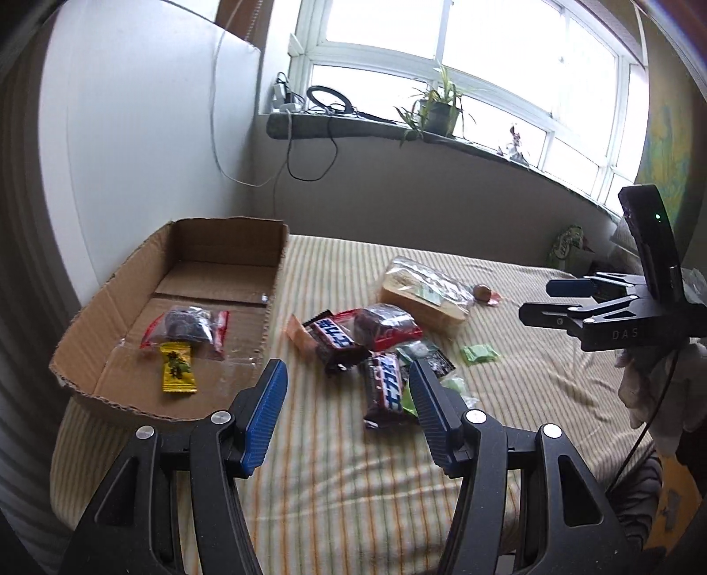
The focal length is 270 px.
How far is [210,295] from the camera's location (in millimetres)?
278

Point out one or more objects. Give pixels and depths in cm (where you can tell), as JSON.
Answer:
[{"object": "yellow sweet", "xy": [176, 367], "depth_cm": 18.3}, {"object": "dark chocolate bar", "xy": [384, 389], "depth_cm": 19.8}, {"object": "cardboard box", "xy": [110, 300]}, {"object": "red-edged packet", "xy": [190, 327], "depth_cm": 20.8}]

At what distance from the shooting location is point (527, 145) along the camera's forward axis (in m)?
1.27

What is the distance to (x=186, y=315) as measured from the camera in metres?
0.21

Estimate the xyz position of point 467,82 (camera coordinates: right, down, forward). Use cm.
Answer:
(66.4, -118.2, 106.7)

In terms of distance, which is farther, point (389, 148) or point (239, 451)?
point (389, 148)

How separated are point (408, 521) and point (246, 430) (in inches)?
5.68

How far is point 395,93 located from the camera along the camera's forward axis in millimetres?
1158

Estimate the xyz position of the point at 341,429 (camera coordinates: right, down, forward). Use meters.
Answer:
(-0.005, 0.100, 0.184)

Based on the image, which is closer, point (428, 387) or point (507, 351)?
point (428, 387)

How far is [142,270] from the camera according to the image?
24.3 centimetres

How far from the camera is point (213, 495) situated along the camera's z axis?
44 mm

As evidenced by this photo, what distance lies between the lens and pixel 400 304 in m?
0.29

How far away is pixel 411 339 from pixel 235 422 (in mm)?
199

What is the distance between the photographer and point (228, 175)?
0.55m

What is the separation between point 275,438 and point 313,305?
0.16m

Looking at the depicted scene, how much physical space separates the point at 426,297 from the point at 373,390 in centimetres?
12.8

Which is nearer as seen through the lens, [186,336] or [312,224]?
[186,336]
